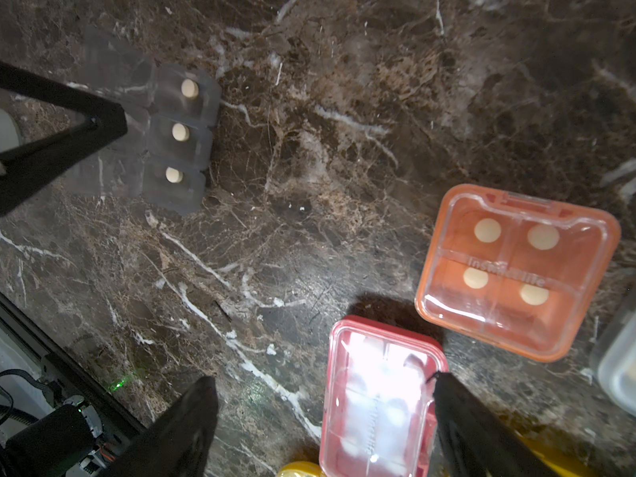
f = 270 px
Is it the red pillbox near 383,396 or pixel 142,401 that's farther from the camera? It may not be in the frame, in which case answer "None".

Pixel 142,401

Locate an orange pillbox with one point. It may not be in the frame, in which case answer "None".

520,272

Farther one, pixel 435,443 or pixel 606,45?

Pixel 435,443

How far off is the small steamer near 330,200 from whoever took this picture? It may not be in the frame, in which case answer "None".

None

